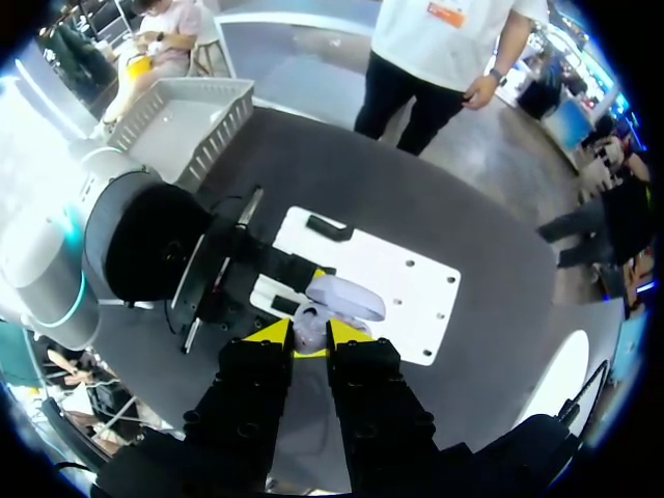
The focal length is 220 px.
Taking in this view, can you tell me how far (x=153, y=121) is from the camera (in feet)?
1.27

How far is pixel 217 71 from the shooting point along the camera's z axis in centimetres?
140.7

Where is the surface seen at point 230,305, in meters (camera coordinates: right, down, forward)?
(-0.058, 0.042, 0.133)

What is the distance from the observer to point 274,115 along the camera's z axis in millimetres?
378

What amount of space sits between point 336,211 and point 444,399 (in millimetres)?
379

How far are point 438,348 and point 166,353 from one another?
1.486 feet

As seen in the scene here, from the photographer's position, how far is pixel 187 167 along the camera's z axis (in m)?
0.28

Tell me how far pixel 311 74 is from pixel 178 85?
1.35 meters

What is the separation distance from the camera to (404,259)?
311 mm

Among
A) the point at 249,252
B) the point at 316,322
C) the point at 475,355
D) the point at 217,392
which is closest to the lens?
the point at 217,392

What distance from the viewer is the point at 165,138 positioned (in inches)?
14.69

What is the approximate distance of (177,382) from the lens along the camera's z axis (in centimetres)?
26.3

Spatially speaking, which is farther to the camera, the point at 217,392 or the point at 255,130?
the point at 255,130

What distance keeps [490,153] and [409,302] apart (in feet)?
5.55

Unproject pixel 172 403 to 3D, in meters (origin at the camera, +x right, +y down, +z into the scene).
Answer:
(-0.269, 0.296, 0.252)

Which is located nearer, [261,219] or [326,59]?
[261,219]

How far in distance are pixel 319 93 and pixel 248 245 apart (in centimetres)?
151.0

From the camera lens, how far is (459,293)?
0.995 ft

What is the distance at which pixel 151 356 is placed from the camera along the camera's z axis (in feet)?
0.89

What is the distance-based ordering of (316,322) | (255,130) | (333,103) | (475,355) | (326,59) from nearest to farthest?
(316,322) < (475,355) < (255,130) < (333,103) < (326,59)

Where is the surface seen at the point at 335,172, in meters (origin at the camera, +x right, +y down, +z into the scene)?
(0.027, -0.114, 0.348)

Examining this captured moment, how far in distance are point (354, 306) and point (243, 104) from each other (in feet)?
1.29
